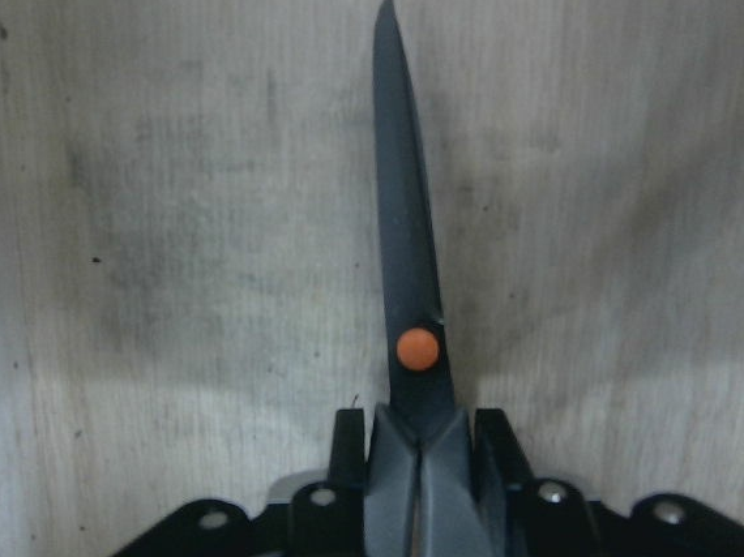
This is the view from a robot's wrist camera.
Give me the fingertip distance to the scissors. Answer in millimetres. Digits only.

23

